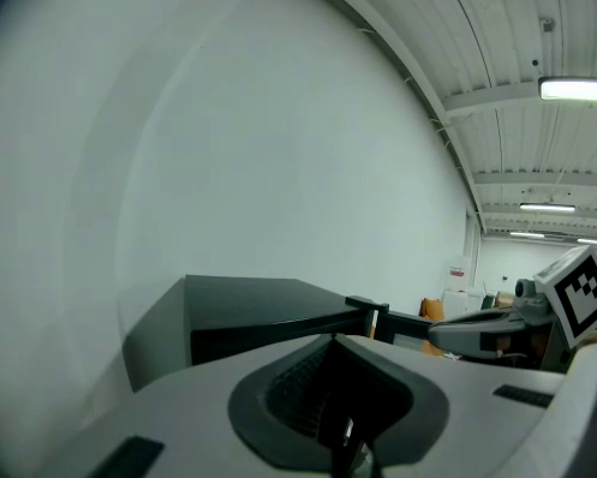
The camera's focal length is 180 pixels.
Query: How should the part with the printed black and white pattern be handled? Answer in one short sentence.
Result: Hold it gently by its edges and keep the printed pattern clean and uncovered.
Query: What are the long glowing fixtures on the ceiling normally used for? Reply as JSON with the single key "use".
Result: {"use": "lighting the room"}
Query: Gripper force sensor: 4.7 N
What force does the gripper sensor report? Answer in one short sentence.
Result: The gripper force sensor reads 4.7 N.
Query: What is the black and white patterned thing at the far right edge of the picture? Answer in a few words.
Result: A square fiducial marker
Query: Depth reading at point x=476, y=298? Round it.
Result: I'd say 78 inches.
